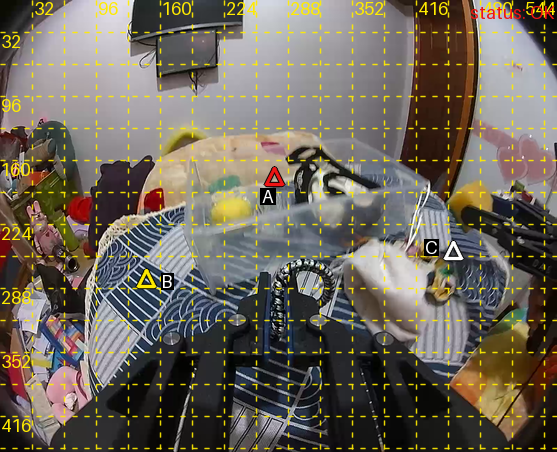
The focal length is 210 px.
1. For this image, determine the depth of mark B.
approx. 0.202 m
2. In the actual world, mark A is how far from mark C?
approx. 0.284 m
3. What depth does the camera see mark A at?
approx. 0.325 m
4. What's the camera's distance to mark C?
approx. 0.213 m
